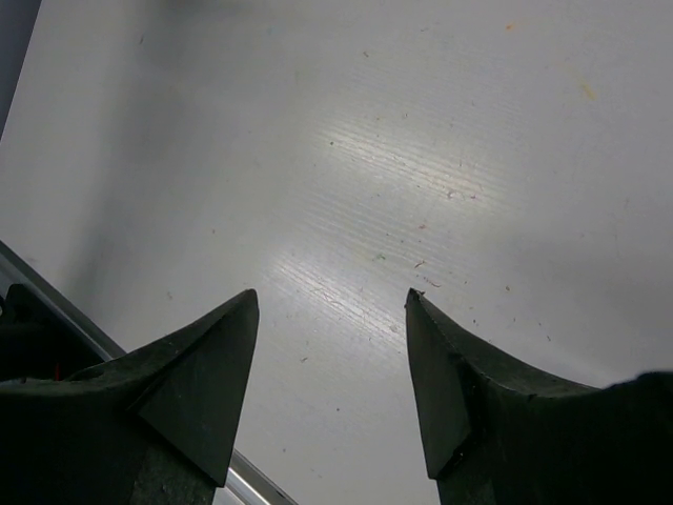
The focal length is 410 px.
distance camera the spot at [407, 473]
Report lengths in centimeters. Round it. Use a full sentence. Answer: The estimated depth of the spot at [407, 473] from the camera is 30cm.
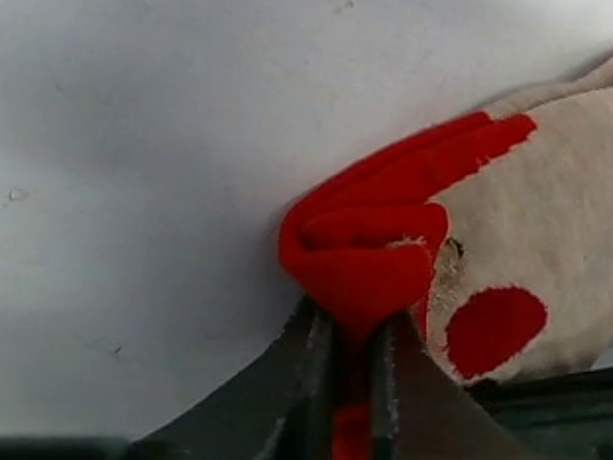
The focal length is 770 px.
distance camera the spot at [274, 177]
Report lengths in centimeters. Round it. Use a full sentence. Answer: The estimated depth of the spot at [274, 177] from the camera is 14cm.
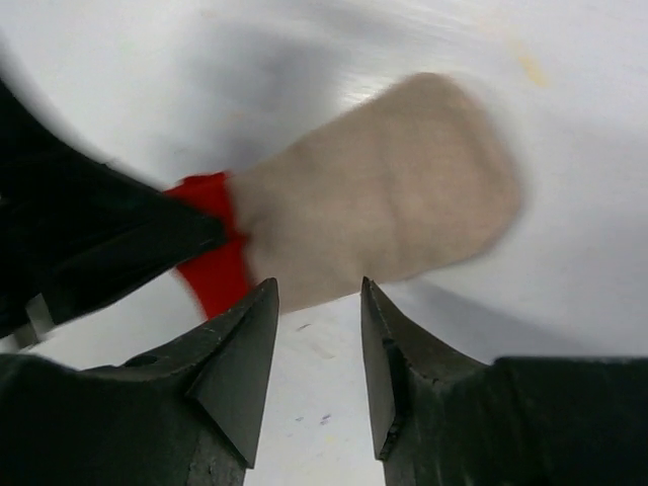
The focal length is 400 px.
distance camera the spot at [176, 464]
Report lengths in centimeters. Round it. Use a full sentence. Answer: The estimated depth of the spot at [176, 464] from the camera is 6cm.
